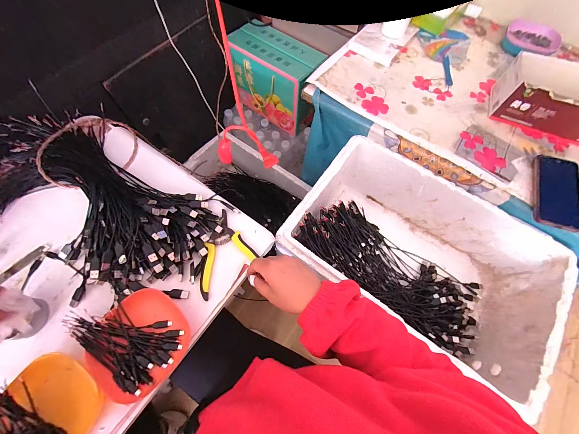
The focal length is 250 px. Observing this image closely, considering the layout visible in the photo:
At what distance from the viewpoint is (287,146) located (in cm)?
96.1

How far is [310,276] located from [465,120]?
21.69 inches

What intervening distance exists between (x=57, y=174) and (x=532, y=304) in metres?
1.015

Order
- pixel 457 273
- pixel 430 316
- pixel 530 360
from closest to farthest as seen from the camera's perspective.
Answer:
pixel 530 360
pixel 430 316
pixel 457 273

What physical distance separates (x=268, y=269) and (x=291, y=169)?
732 millimetres

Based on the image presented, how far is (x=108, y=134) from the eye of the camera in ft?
1.952

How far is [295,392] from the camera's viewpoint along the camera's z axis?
0.251 metres

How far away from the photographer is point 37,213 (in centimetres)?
50.6

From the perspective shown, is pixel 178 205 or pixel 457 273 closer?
pixel 178 205

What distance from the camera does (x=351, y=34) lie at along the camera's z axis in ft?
2.378

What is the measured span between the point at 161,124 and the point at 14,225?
47.4 cm

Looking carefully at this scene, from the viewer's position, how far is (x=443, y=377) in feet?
0.876

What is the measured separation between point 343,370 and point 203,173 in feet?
2.843

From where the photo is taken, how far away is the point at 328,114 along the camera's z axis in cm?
63.6

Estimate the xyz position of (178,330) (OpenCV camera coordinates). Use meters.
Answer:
(-0.184, 0.188, 0.408)

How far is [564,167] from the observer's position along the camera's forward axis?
0.500m

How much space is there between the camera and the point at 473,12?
0.746 m

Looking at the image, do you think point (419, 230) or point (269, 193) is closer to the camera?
point (419, 230)

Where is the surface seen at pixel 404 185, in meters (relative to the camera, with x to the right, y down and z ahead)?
(0.292, -0.080, 0.622)

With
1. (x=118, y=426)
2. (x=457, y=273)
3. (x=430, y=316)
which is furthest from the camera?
(x=457, y=273)

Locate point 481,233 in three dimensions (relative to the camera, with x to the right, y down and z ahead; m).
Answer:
(0.459, 0.041, 0.587)

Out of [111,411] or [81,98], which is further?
[81,98]

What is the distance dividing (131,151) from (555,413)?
142.3 centimetres
